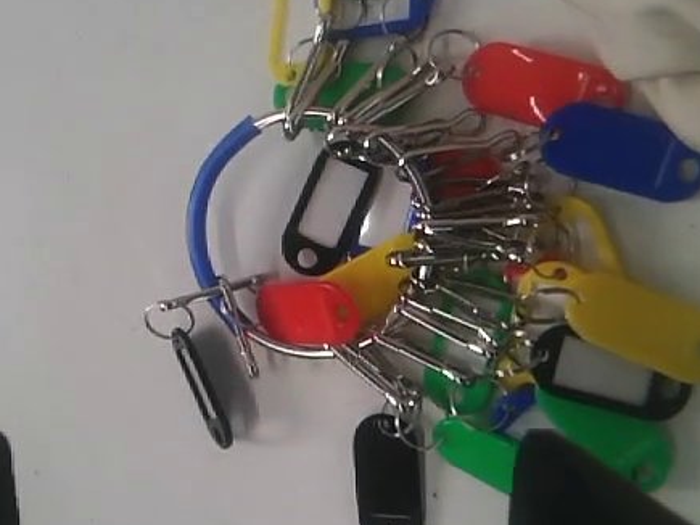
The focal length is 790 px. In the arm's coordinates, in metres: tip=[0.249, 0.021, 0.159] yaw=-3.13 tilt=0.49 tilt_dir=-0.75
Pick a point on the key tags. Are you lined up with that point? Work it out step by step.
Key tags: at (449, 282)
Where the gripper would land: (418, 366)
Gap right in the image ≈ 0.009 m
Gap up in the image ≈ 0.027 m
Image right, in the arm's axes = (cos(yaw), sin(yaw)) = (cos(-3.13), sin(-3.13)) = (-1.000, -0.012)
Image up, in the arm's axes = (-sin(yaw), cos(yaw)) = (0.012, -1.000)
Move = gap right × image right + gap up × image up = 0.009 × (-1.000, -0.012) + 0.027 × (0.012, -1.000) = (-0.009, -0.027) m
Goal = tip + move = (0.249, 0.021) + (-0.009, -0.027) = (0.240, -0.006) m
Distance to move = √((-0.009)² + (-0.027)²) = 0.028 m
Lined up (within 0.02 m)? 0.028 ≥ 0.02, so no
